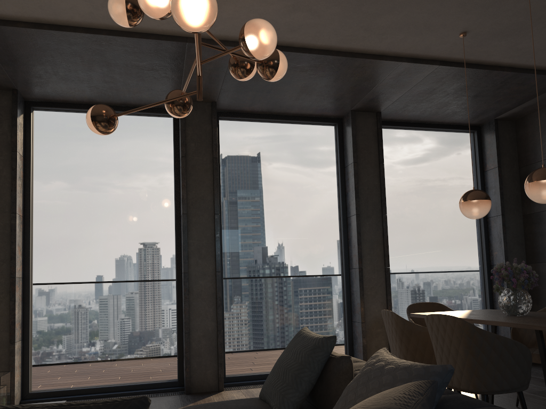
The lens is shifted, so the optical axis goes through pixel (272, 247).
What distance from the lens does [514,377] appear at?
2661 millimetres

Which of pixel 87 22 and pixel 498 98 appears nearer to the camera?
pixel 87 22

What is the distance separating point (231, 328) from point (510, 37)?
3.79m

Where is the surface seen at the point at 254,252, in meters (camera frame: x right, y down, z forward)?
(-0.21, 0.05, 5.25)

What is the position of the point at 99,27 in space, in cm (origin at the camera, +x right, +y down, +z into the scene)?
(-133, -168, 360)

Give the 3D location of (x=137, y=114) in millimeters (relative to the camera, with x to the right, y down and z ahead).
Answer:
(-1457, -1439, 5075)

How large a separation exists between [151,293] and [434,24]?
11.9ft

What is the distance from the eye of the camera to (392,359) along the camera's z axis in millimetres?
1945

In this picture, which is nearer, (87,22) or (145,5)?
(145,5)

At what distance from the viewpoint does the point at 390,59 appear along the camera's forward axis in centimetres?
421

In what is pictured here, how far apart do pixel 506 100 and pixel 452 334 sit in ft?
12.0

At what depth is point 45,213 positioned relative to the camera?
476 cm

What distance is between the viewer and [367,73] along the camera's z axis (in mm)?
4447

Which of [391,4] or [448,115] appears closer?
[391,4]

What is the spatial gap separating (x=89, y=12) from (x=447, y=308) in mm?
3880

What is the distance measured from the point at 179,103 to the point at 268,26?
42.6 inches

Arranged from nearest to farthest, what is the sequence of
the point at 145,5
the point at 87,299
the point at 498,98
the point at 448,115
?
the point at 145,5, the point at 87,299, the point at 498,98, the point at 448,115

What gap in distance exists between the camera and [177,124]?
202 inches

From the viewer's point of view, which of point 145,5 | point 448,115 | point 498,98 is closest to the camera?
point 145,5

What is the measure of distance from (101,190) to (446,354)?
3735 millimetres

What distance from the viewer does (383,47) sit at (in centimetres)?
405

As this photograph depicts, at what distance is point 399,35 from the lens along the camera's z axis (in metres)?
3.88

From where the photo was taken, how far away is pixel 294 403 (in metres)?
2.32
